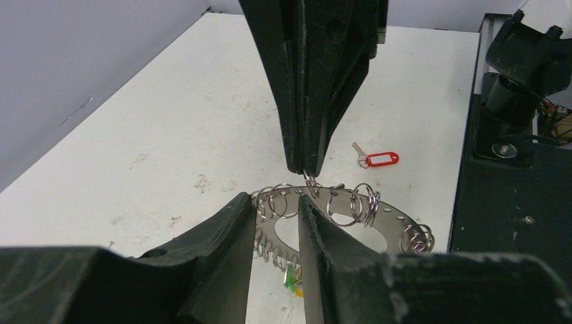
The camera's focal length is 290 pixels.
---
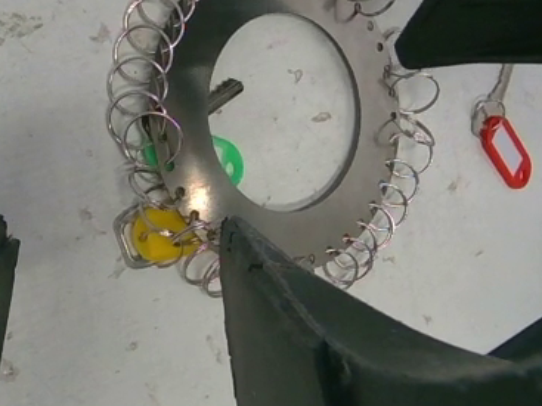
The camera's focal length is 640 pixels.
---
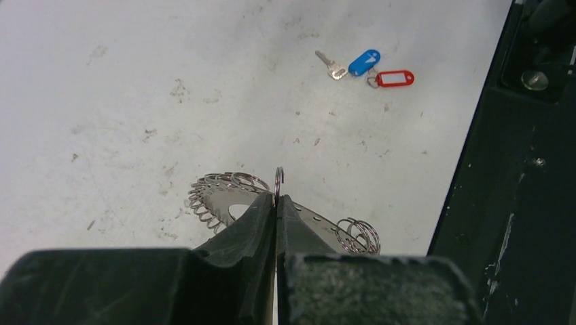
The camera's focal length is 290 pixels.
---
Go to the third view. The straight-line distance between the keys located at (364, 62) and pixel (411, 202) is 187 mm.
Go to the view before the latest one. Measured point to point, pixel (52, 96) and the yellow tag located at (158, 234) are 67 mm apart.
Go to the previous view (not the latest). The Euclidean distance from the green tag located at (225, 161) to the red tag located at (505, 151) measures 183 mm.
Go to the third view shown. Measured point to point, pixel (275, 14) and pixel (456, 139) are 295 mm apart.
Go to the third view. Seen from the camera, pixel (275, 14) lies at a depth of 419 mm.
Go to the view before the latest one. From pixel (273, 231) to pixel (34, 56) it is 126 mm.
